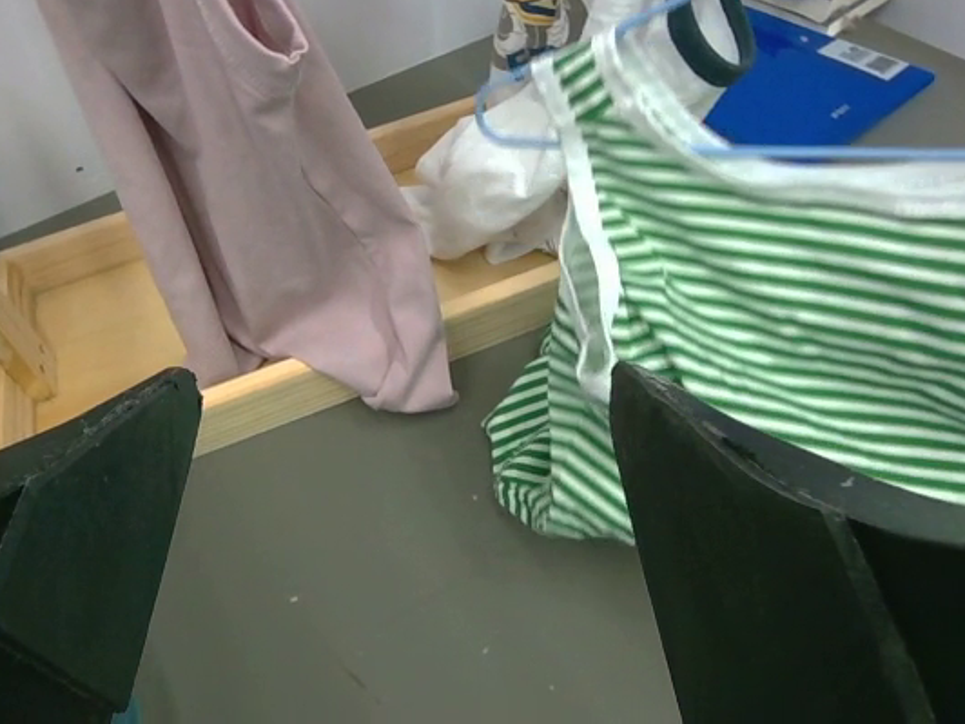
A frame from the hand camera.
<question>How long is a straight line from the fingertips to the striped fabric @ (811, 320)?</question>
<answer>251 millimeters</answer>
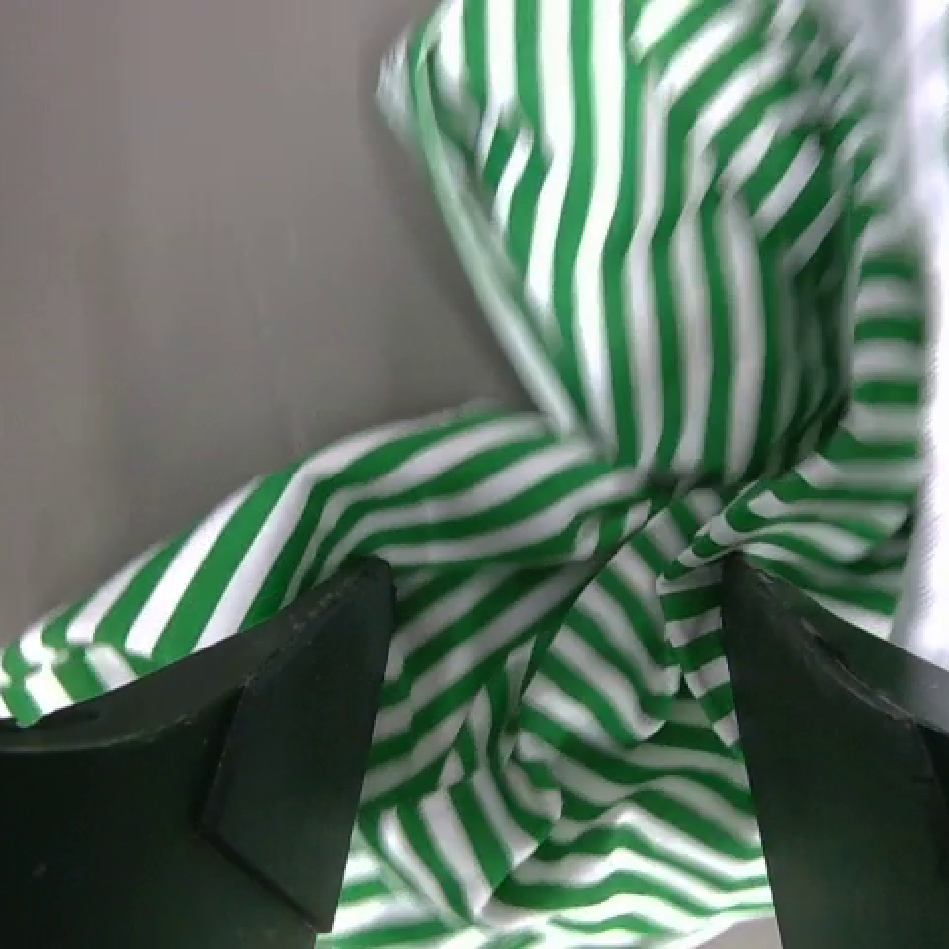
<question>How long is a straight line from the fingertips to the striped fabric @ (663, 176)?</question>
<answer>77 millimeters</answer>
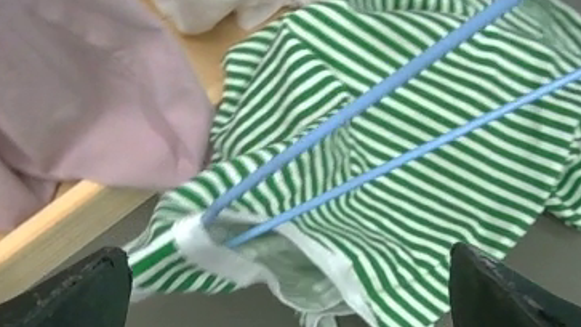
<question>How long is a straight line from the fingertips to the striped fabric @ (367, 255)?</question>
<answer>235 millimeters</answer>
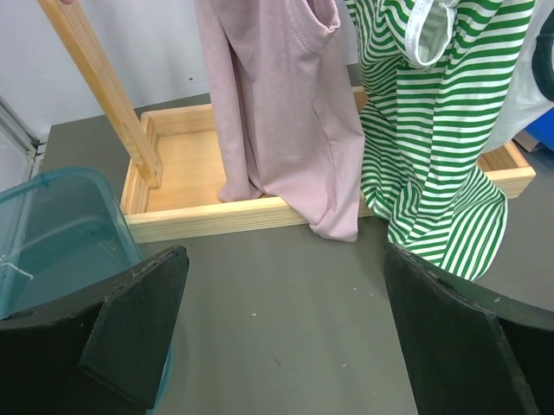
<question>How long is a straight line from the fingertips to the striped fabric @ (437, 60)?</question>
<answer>217 millimeters</answer>
